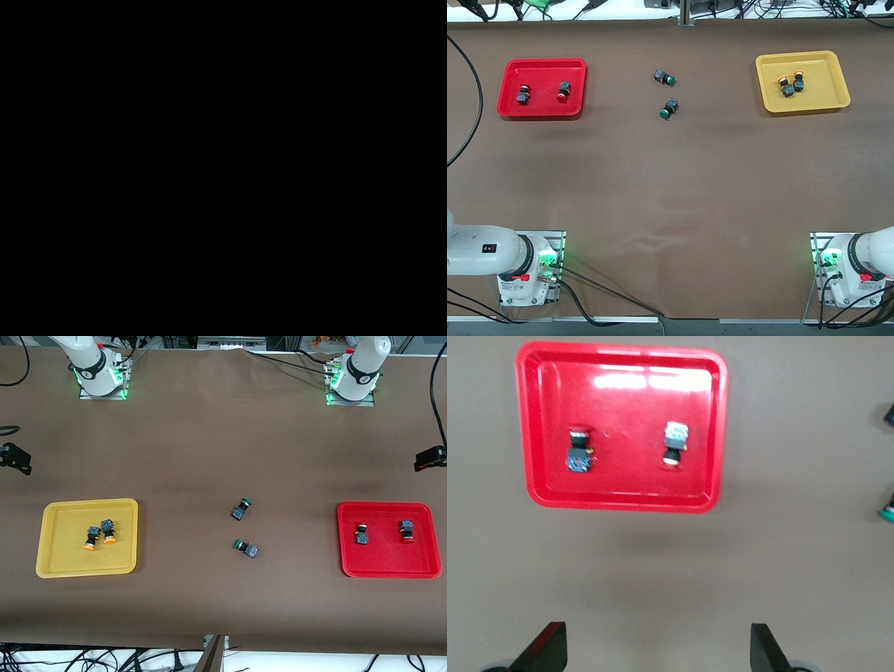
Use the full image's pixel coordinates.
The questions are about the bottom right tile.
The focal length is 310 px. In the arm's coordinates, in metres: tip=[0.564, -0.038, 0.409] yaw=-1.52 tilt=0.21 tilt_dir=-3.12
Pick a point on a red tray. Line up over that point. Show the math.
Red tray: at (628, 468)
Going straight down, the gripper lands at: (674, 477)
Offset right in the picture ≈ -0.081 m
Offset up in the picture ≈ 0.016 m
Picture right, in the arm's axes = (cos(yaw), sin(yaw)) = (cos(-1.52), sin(-1.52)) = (0.051, -0.999)
Picture up, in the arm's axes = (-sin(yaw), cos(yaw)) = (0.999, 0.051)
Move = offset right * picture right + offset up * picture up = -0.081 * (0.051, -0.999) + 0.016 * (0.999, 0.051) = (0.012, 0.082) m
New position = tip + move = (0.564, -0.038) + (0.012, 0.082) = (0.576, 0.044) m
Distance to move = sqrt(0.012^2 + 0.082^2) = 0.083 m
Lined up already (within 0.02 m)? 0.083 >= 0.02, so no
